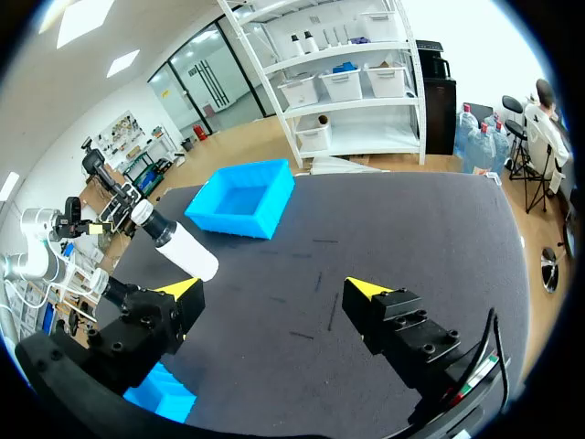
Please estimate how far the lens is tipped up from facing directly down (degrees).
Around 45°.

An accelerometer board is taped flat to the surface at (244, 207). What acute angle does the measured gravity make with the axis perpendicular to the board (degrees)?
Around 1°.

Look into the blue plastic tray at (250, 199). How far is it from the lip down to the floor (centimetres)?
Around 6.7 cm.

